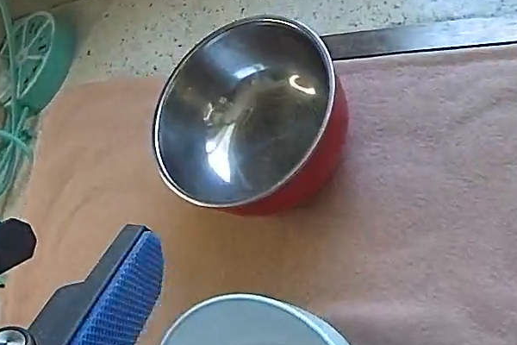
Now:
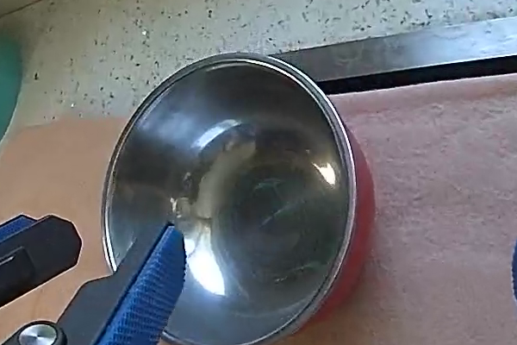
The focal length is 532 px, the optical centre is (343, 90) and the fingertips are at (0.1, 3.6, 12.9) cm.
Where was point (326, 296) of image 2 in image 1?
[299, 170]
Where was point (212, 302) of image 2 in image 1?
[220, 185]
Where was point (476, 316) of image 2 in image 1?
[414, 212]
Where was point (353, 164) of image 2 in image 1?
[334, 90]
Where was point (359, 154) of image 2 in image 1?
[340, 90]
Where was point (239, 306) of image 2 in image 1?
[241, 189]
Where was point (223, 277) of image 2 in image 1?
[230, 176]
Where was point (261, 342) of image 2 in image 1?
[250, 202]
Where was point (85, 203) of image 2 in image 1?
[126, 139]
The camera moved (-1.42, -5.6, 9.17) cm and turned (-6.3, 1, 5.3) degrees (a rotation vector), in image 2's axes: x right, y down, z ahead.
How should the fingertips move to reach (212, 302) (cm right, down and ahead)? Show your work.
Match in image 1: (220, 185)
Lens distortion: too large to triangulate
Estimated depth ≈ 19.8 cm
Right of the camera ≈ -5.3 cm
Down from the camera ≈ 8.5 cm
Offset = (right, down, depth) - fingertips = (-5.3, 8.5, 19.8) - (0.1, 3.6, 12.9) = (-5.4, 4.9, 6.9) cm
Between the fingers? no
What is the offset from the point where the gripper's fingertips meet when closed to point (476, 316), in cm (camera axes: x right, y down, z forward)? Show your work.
Match in image 1: (414, 212)
Lens distortion: too large to triangulate
Estimated depth ≈ 18.5 cm
Right of the camera ≈ 5.0 cm
Down from the camera ≈ 8.6 cm
Offset = (right, down, depth) - fingertips = (5.0, 8.6, 18.5) - (0.1, 3.6, 12.9) = (4.9, 5.0, 5.6) cm
Between the fingers? no
